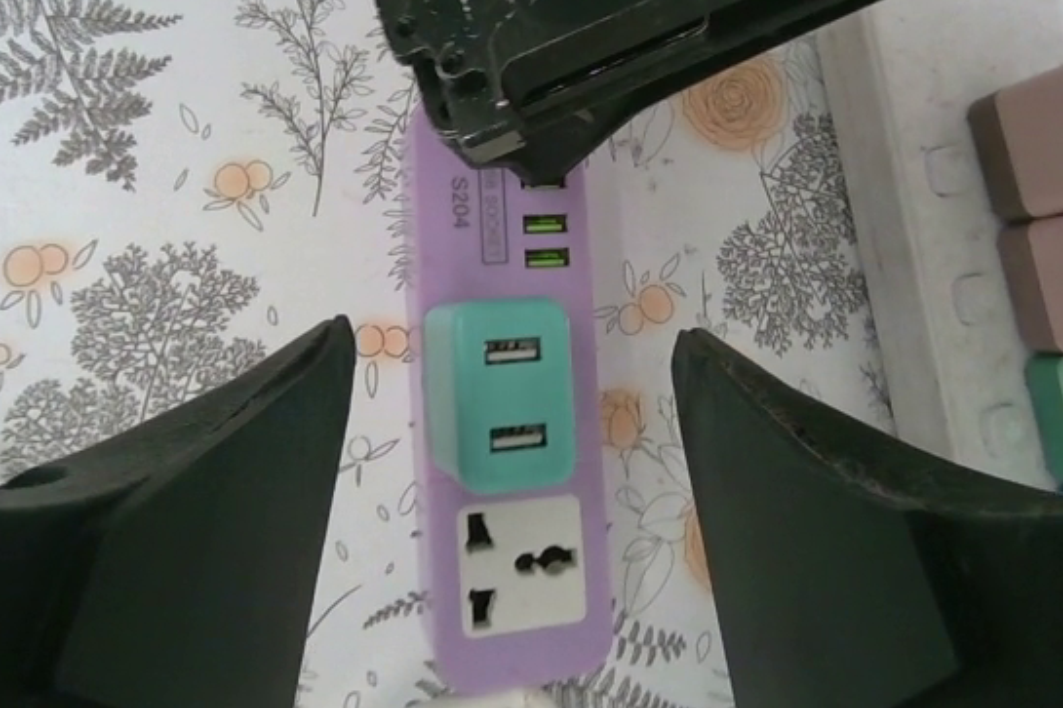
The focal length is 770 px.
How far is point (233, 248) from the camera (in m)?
0.223
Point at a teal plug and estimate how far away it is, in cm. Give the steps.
Pixel: (498, 373)
Edges: (494, 302), (504, 493)
Size in the image = √((504 − 494)² + (493 − 302)²) = 191 px
True size ≈ 4.3 cm
Distance from the camera = focal length × true size / size in the image = 770 × 4.3 / 191 = 17.3 cm
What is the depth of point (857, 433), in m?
0.091
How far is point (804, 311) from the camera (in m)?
0.262
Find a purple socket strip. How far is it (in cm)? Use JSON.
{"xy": [471, 242], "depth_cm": 20.5}
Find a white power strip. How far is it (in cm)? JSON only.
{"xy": [935, 47], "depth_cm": 24.7}
